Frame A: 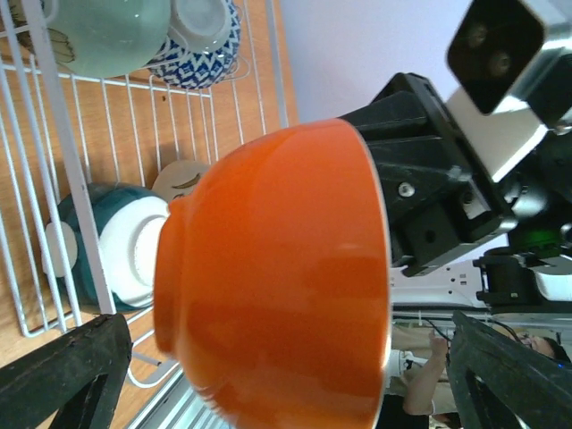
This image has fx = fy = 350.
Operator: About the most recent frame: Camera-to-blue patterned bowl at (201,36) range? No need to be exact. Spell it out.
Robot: thirteen inches
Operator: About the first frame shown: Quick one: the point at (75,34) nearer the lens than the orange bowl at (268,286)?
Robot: no
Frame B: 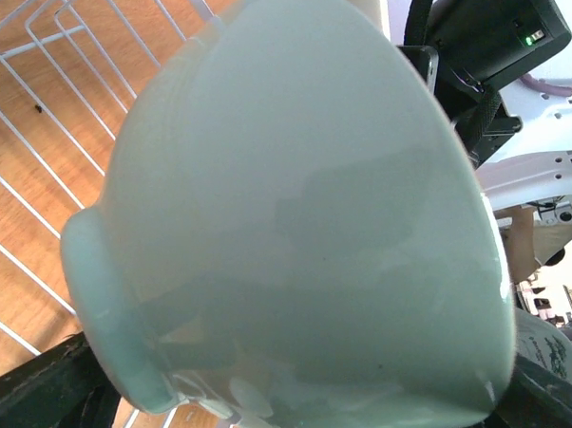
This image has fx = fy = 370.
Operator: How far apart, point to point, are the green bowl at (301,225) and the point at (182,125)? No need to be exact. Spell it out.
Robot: one inch
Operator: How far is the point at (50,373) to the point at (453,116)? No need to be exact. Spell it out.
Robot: eleven inches
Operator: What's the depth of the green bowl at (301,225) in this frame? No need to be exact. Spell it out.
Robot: two inches
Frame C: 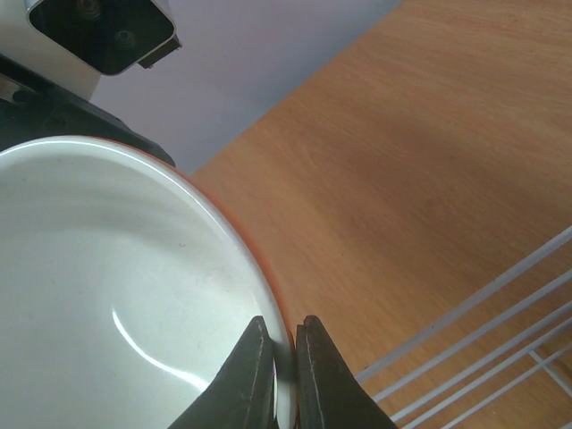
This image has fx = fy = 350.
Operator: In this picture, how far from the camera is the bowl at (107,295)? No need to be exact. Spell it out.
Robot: five inches
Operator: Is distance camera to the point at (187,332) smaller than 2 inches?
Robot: no
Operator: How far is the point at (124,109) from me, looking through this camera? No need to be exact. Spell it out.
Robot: twenty inches
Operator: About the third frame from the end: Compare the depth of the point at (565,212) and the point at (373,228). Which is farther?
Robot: the point at (565,212)
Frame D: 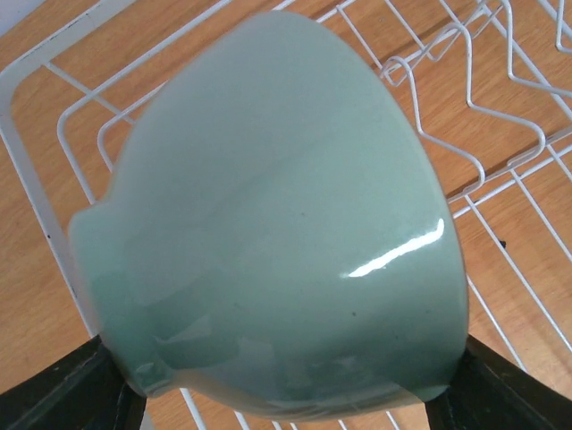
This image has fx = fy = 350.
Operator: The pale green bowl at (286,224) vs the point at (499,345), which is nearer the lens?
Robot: the pale green bowl at (286,224)
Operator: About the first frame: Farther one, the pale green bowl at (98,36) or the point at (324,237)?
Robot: the pale green bowl at (98,36)
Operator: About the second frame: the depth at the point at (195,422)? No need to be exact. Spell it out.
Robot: twelve inches
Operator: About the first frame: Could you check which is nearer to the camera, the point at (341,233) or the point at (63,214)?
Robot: the point at (341,233)
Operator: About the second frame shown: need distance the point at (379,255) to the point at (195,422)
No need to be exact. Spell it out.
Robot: twelve inches
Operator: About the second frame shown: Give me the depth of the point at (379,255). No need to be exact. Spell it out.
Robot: two inches
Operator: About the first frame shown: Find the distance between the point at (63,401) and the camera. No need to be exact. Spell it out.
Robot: three inches
